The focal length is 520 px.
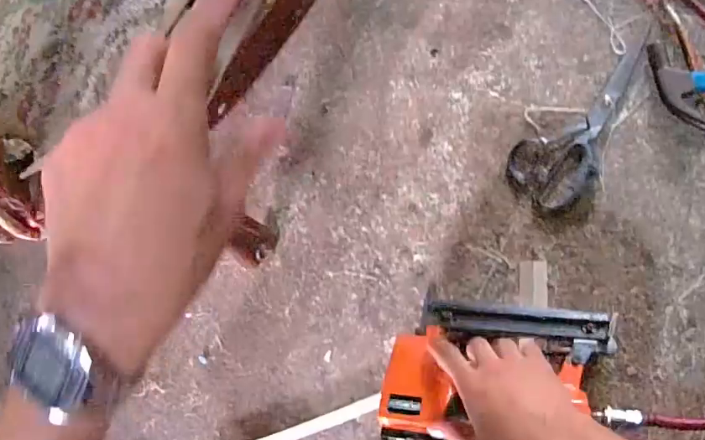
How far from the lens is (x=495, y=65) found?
54.7 cm

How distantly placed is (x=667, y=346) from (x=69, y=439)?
0.52 metres

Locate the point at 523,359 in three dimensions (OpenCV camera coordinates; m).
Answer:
(0.141, 0.115, 0.398)

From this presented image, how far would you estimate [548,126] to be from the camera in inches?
20.28

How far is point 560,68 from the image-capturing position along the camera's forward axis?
520mm

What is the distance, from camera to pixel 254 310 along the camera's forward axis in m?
0.63

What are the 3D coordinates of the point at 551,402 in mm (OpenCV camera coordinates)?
(145, 132, 340)

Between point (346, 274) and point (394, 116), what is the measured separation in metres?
0.19

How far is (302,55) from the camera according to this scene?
25.20 inches

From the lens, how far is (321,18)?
2.102 ft

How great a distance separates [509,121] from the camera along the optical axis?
53.2 centimetres

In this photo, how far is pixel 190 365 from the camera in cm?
65.4

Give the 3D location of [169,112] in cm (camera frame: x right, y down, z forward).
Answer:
(-6.4, -3.8, 16.9)

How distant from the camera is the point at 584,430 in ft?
1.05
